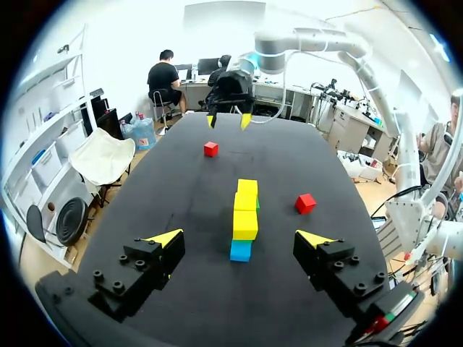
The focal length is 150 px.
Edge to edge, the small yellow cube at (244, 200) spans 31 millimeters.
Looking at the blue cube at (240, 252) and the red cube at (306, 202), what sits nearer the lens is the blue cube.
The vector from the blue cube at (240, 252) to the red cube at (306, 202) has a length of 170 millimeters.
